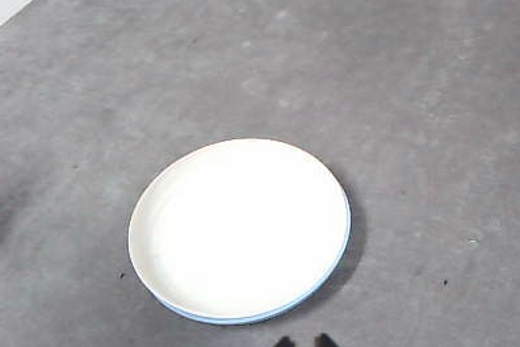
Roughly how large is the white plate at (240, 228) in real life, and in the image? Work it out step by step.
Actual span ≈ 19.7 cm
Opposite edges: (142, 280), (337, 182)
Span in the image = √((337 - 142)² + (280 - 182)²) = 218 px
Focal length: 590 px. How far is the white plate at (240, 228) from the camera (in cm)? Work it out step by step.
Depth = focal length · actual span / span in the image = 590 · 19.7 / 218 = 53.3 cm
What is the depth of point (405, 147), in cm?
60.7
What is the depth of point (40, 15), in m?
0.900
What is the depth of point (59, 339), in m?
0.532
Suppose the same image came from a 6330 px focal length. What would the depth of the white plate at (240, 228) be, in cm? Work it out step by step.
Depth = focal length · actual span / span in the image = 6330 · 19.7 / 218 = 572.0 cm
